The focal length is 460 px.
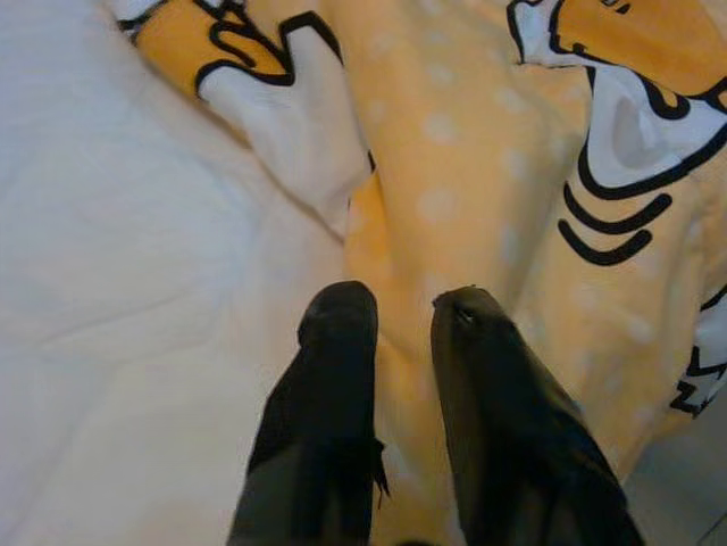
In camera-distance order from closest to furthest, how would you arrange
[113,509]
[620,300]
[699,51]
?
1. [113,509]
2. [620,300]
3. [699,51]

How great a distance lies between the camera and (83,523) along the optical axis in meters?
0.150

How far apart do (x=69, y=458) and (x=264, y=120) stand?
0.150 m

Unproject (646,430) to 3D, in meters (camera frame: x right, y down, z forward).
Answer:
(0.125, 0.070, 0.207)

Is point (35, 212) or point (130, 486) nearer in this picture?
point (130, 486)

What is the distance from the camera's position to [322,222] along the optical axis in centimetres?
20.7

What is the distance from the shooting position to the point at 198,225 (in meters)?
0.208

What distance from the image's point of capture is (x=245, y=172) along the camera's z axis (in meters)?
0.223

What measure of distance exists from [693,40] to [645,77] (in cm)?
5.8

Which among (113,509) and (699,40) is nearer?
(113,509)

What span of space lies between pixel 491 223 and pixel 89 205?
18.0cm

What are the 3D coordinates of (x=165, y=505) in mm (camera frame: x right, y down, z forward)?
(-68, 78, 155)

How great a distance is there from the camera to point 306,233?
0.676 ft

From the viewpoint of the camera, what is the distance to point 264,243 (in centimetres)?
20.5

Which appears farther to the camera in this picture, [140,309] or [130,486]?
[140,309]

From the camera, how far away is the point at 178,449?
0.536ft

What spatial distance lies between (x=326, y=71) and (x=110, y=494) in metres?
0.182

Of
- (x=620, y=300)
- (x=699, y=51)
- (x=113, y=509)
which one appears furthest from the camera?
(x=699, y=51)

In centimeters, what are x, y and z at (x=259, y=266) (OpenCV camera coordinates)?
(-4.7, -0.3, 20.0)

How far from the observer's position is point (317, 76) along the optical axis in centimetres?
20.3

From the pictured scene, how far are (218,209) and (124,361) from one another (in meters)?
0.077

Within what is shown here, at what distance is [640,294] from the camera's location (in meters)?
0.184
